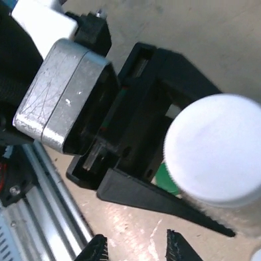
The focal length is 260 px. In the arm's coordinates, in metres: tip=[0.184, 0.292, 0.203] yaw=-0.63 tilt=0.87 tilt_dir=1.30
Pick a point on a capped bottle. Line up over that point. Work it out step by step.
Capped bottle: at (222, 157)
Where the gripper would land: (213, 243)
Offset right in the image ≈ 0.034 m
Offset up in the image ≈ 0.030 m
Image right, in the arm's axes = (cos(yaw), sin(yaw)) = (cos(-0.63), sin(-0.63)) = (0.808, -0.589)
Image up, in the arm's axes = (-sin(yaw), cos(yaw)) = (0.589, 0.808)
Move = offset right × image right + offset up × image up = 0.034 × (0.808, -0.589) + 0.030 × (0.589, 0.808) = (0.045, 0.004) m
New position = tip + move = (0.184, 0.292) + (0.045, 0.004) = (0.229, 0.296) m
Distance to move = √(0.045² + 0.004²) = 0.045 m
Already lined up (within 0.02 m)? 0.045 ≥ 0.02, so no
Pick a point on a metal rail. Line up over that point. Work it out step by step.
Metal rail: at (41, 219)
Where the gripper would land: (213, 243)
Offset right in the image ≈ -0.235 m
Offset up in the image ≈ 0.033 m
Image right, in the arm's axes = (cos(yaw), sin(yaw)) = (cos(-0.63), sin(-0.63)) = (0.808, -0.589)
Image up, in the arm's axes = (-sin(yaw), cos(yaw)) = (0.589, 0.808)
Move = offset right × image right + offset up × image up = -0.235 × (0.808, -0.589) + 0.033 × (0.589, 0.808) = (-0.170, 0.165) m
New position = tip + move = (0.184, 0.292) + (-0.170, 0.165) = (0.014, 0.457) m
Distance to move = √((-0.170)² + 0.165²) = 0.237 m
Already lined up (within 0.02 m)? 0.237 ≥ 0.02, so no
